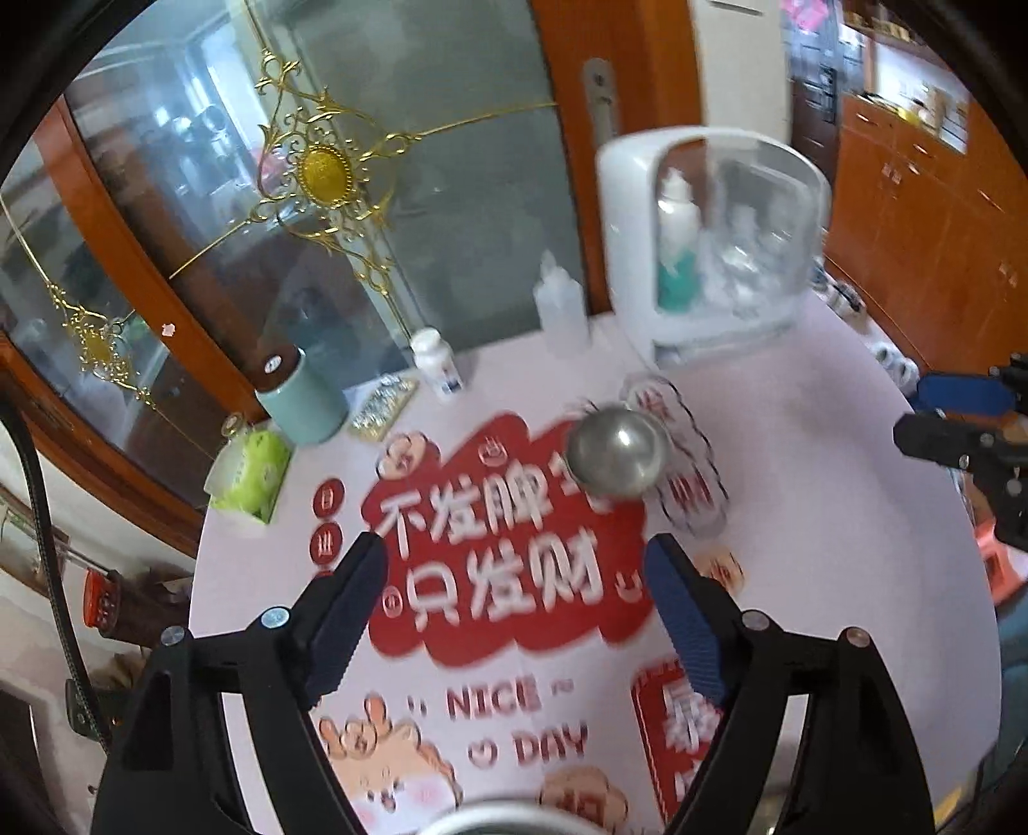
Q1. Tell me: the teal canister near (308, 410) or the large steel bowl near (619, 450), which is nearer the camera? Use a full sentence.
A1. Between the teal canister near (308, 410) and the large steel bowl near (619, 450), the lens is nearest to the large steel bowl.

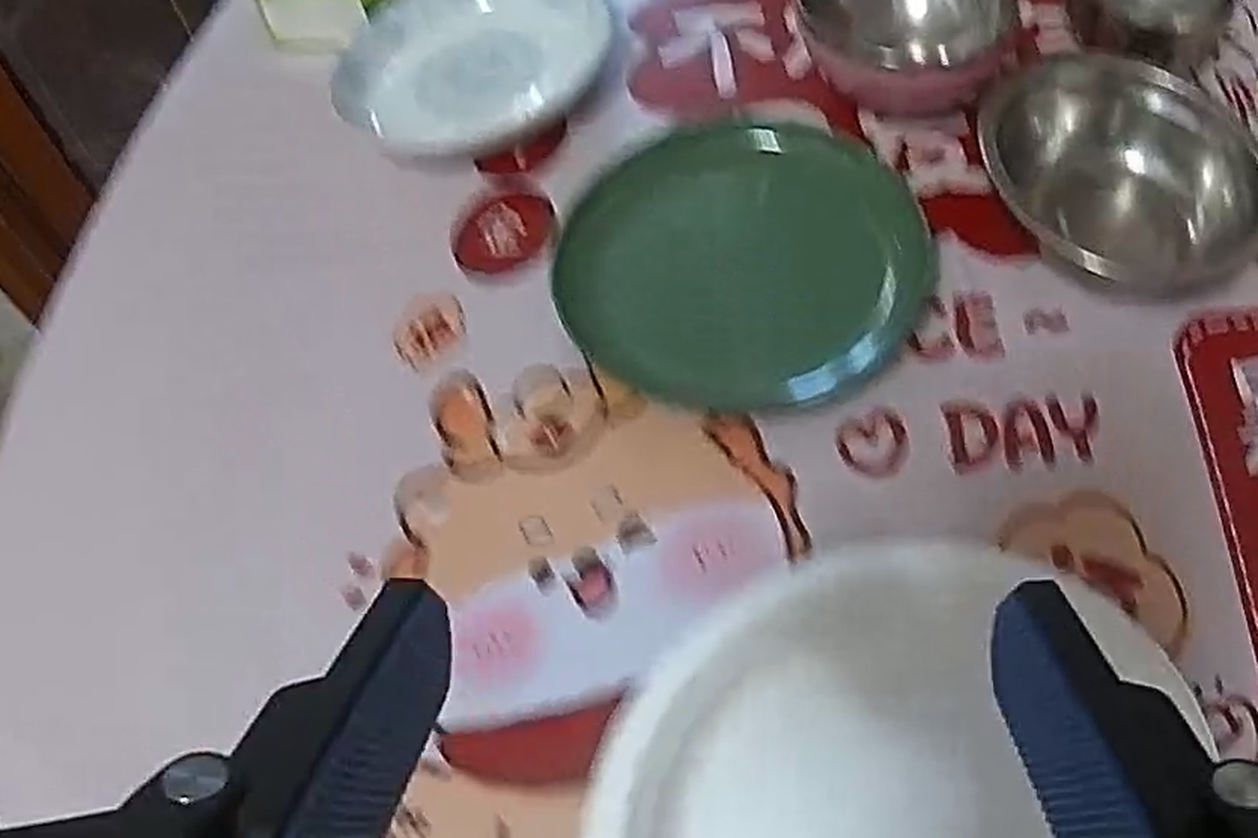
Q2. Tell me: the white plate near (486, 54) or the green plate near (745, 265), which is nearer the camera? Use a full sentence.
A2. Between the white plate near (486, 54) and the green plate near (745, 265), the lens is nearest to the green plate.

